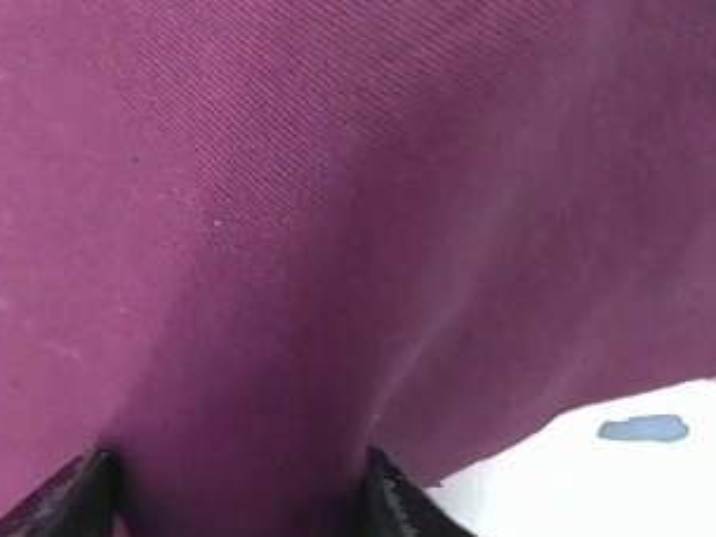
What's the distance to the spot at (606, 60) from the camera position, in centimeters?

12.7cm

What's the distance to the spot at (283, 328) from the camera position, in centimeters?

12.3cm

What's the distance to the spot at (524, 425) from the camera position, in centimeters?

16.8cm

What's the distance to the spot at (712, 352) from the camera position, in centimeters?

16.8cm

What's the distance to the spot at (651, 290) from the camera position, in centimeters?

15.1cm

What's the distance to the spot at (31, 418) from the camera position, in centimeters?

14.0cm

